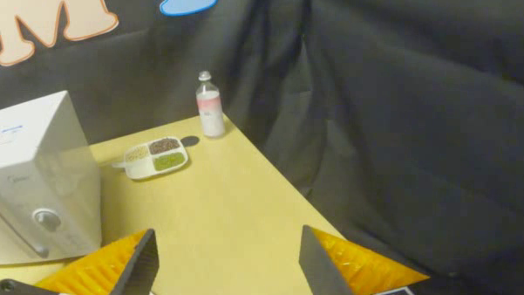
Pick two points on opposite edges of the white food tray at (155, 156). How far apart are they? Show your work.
Real size ≈ 17.1 cm
Edges: (122, 168), (186, 149)
Size in the image = sqrt((186 - 122)^2 + (168 - 149)^2) = 67 px
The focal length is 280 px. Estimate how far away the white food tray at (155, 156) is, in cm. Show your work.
Depth = focal length * real size / size in the image = 280 * 17.1 / 67 = 71.5 cm
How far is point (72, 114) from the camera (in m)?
0.547
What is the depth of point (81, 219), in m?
0.384
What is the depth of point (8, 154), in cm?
30.2
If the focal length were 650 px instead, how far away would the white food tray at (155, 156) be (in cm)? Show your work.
Depth = focal length * real size / size in the image = 650 * 17.1 / 67 = 165.9 cm
